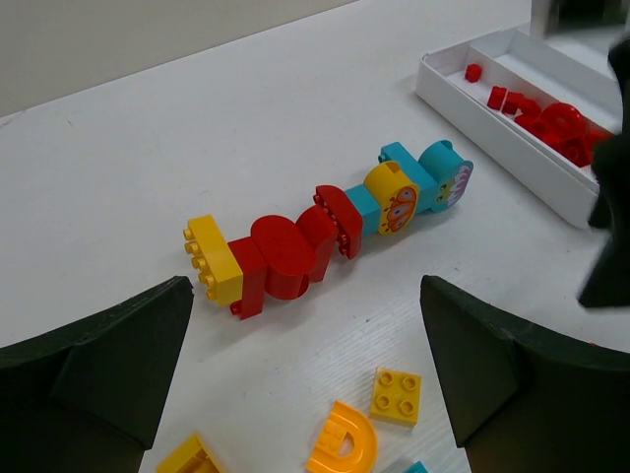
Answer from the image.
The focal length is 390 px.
If the yellow brick at 397,388 were picked up and set down at the tray at 565,68, which way would it have moved across the image: left or right?
right

To put the tray at 565,68 at the yellow brick at 397,388, which way in the frame must it move? Answer with up or down.
down

Measured from the camera's view, what's the offset of the red block at 243,248 from the yellow brick at 397,388 in left/right, up/down and forward/back? Roughly is fine.
left by 109 mm, up by 96 mm, forward by 19 mm

Thinking about the yellow brick at 397,388, would the tray at 565,68 need to go farther away from the camera or closer to the camera to end up in the same spot?
closer

Would a 68 mm gap between the fingers be wide enough for the yellow brick at 397,388? Write 1 for yes and 0 for no.
1

